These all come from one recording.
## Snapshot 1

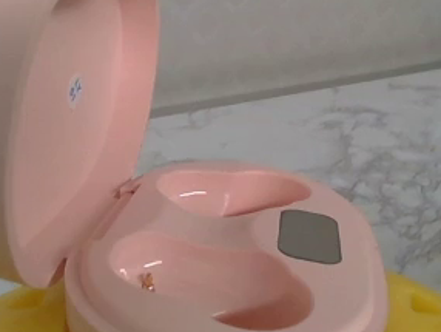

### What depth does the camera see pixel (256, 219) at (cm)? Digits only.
9.0

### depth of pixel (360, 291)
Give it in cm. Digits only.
7.4

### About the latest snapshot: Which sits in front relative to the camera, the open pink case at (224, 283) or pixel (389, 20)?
open pink case at (224, 283)

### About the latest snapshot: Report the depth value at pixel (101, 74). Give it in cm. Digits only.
9.8

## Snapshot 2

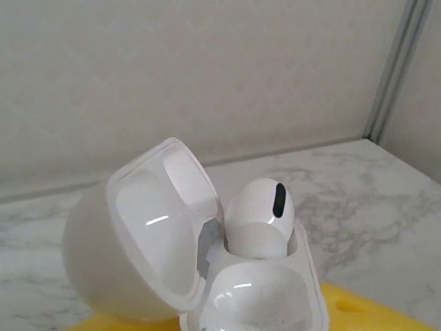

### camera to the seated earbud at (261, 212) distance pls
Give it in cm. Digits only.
8.7

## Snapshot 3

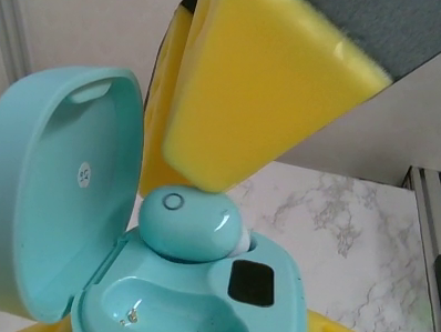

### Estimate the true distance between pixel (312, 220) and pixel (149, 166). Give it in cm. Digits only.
52.6

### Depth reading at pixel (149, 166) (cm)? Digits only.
11.1

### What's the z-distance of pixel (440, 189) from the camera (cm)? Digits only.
70.6

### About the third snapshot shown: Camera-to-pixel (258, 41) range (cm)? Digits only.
7.3

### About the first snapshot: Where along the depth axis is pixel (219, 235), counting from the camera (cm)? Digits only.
8.5

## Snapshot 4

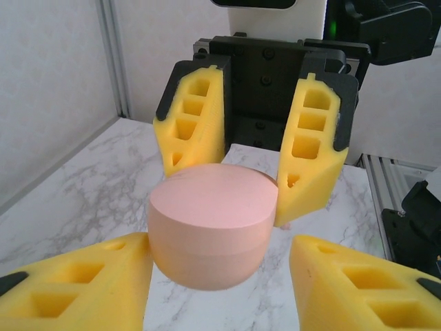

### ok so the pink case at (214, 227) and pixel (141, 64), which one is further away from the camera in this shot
pixel (141, 64)

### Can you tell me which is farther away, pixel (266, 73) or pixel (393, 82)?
pixel (393, 82)

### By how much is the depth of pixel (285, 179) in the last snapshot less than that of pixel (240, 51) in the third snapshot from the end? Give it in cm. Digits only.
56.9

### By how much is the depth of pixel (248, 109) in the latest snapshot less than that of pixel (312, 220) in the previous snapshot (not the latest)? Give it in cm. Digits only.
44.3

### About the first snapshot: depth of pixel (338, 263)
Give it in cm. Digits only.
8.0

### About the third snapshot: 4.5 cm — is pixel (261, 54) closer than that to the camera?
Nope

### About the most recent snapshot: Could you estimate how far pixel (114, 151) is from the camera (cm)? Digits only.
68.7

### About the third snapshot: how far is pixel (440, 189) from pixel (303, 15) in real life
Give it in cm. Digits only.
71.7

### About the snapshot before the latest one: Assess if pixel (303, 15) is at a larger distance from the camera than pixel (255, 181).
Nope

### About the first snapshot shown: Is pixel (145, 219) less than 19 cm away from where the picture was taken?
Yep

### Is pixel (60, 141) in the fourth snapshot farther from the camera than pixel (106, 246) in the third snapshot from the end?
Yep

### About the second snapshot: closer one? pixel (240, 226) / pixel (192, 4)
pixel (240, 226)

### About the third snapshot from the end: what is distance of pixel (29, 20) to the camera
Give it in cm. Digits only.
49.9

